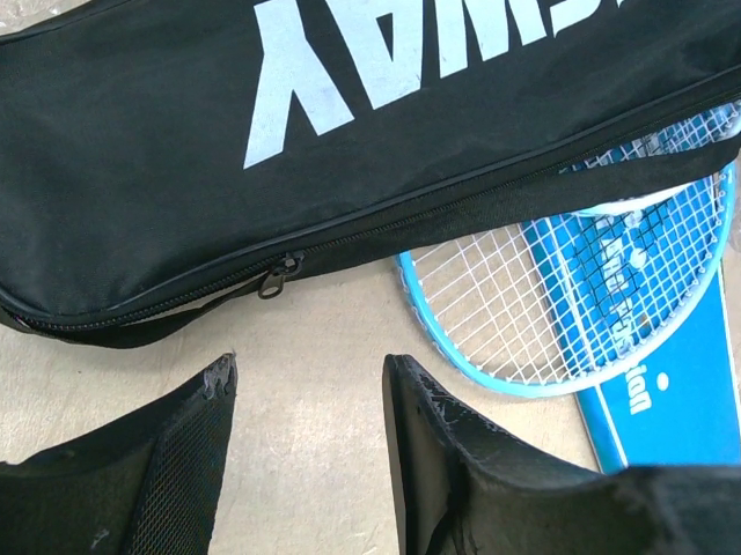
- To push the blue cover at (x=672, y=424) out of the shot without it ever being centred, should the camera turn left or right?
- Left.
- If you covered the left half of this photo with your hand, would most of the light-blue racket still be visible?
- Yes.
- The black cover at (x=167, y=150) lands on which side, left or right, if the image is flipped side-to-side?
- Right.
